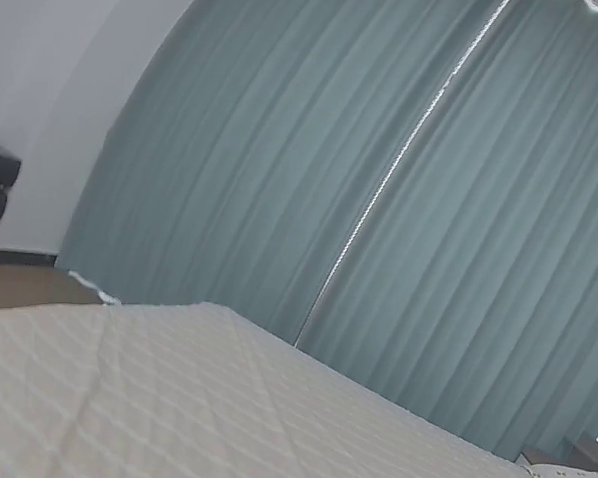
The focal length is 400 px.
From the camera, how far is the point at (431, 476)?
about 94cm
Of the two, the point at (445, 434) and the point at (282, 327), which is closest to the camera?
the point at (445, 434)
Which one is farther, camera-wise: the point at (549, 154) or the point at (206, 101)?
the point at (206, 101)
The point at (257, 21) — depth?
about 236cm
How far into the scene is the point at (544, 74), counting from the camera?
about 189cm
